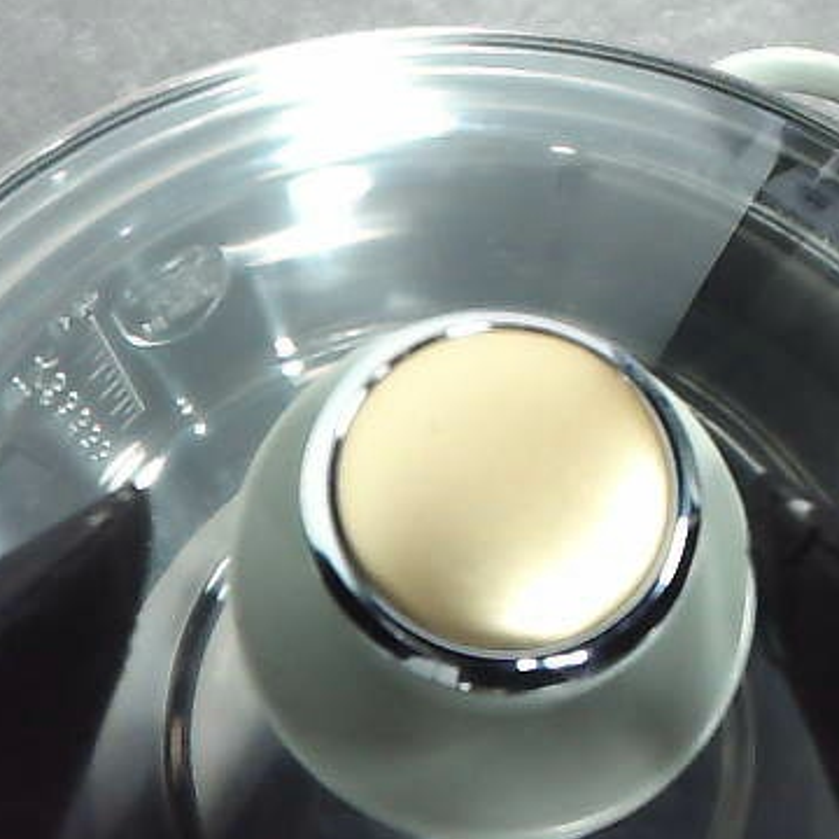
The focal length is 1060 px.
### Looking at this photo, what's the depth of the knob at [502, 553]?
4.8 inches

